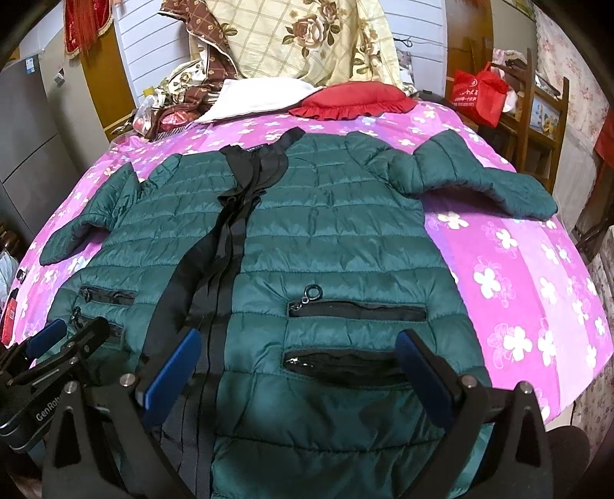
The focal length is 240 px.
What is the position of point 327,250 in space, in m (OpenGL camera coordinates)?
(0.028, 0.011, -0.214)

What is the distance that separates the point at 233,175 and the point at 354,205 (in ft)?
0.664

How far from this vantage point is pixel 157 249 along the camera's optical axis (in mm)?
238

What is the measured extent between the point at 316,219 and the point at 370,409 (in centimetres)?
18.9

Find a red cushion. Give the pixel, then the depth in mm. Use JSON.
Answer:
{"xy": [349, 102], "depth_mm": 543}

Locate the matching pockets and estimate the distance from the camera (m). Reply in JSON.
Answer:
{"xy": [358, 366], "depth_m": 0.142}

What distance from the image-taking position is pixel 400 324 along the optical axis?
0.528ft

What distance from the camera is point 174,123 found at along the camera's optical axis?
30.50 inches

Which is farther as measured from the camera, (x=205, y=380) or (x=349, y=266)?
(x=349, y=266)

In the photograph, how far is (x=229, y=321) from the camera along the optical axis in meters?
0.172

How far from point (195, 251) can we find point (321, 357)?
0.500 ft

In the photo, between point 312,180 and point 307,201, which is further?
point 312,180

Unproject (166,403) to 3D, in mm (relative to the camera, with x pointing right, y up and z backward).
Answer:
(-50, -54, -68)

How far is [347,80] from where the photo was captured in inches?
31.11

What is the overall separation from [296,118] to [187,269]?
0.585 m

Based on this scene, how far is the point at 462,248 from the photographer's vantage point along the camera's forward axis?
0.231m

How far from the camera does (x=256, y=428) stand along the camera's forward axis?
0.391 ft

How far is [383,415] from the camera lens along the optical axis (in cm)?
11.5

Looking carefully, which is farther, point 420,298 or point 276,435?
point 420,298
